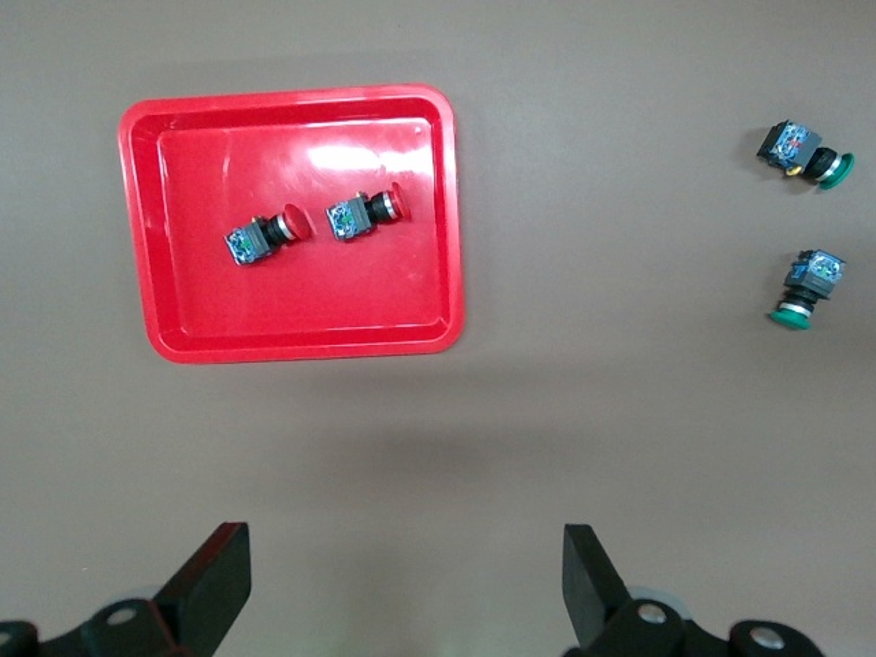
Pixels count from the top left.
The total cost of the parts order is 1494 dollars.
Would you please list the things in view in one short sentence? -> There is a red tray, four push-button switches and two dark gripper fingers on or above a grey surface.
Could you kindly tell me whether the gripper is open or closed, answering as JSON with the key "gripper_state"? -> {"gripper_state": "open"}
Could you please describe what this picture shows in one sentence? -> Seen from above, a red tray holding two red-topped push-button switches sits on a grey surface, with two green-topped ones lying to the right and dark gripper fingers at the bottom edge.
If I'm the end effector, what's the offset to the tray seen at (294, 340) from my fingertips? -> 15.0 cm to the left / 2.0 cm up / 41.4 cm forward
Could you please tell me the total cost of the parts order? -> The parts order costs 1494 dollars in total.
